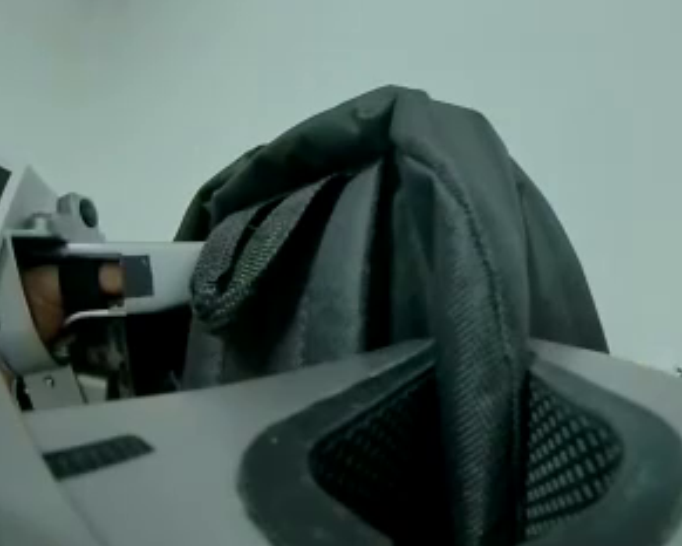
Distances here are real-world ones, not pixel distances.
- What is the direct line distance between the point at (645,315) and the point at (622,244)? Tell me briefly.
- About 17.7 cm.
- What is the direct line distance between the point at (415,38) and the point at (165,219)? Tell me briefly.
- About 99.6 cm.
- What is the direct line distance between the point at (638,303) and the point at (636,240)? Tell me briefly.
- About 14.9 cm.
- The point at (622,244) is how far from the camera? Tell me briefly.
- Approximately 61.7 cm.
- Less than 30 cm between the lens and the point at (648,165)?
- Nope.
